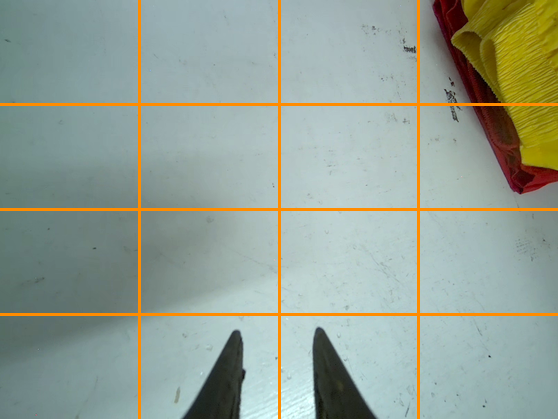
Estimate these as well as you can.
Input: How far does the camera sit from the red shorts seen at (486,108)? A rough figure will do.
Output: Somewhere near 33 cm.
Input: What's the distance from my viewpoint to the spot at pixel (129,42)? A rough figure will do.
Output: The camera is 19 cm from the spot at pixel (129,42).
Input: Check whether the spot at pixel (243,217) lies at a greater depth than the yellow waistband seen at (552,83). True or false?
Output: False
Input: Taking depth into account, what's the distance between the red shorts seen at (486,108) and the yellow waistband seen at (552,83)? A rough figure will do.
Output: I get 7 cm.
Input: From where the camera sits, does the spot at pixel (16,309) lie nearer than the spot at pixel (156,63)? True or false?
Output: True
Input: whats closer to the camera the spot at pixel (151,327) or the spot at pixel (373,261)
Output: The closer one is the spot at pixel (151,327).
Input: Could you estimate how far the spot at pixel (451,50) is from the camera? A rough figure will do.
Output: I'd estimate 35 cm.
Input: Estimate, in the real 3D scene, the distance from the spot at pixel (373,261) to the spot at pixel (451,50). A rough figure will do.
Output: About 35 cm apart.
